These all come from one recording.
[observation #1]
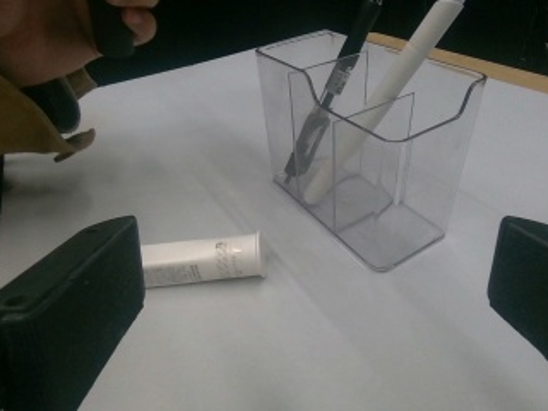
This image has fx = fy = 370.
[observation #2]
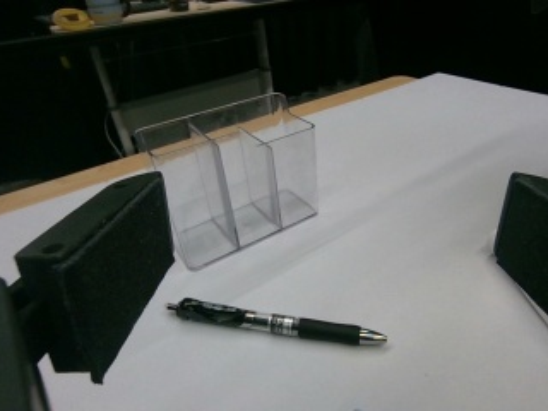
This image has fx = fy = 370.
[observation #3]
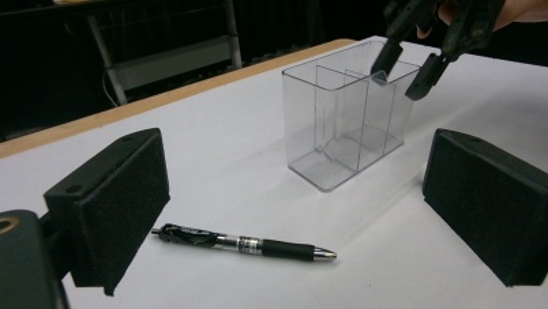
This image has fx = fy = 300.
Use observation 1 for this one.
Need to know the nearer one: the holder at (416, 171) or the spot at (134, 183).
The holder at (416, 171).
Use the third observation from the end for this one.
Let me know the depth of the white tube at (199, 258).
20.9 centimetres.
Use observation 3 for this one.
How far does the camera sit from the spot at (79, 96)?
176.3 centimetres.
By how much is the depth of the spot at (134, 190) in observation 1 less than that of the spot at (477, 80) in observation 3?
14.1 centimetres.
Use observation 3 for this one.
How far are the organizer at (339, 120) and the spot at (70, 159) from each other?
32.0 centimetres.
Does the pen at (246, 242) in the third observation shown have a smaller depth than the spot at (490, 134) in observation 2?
Yes.
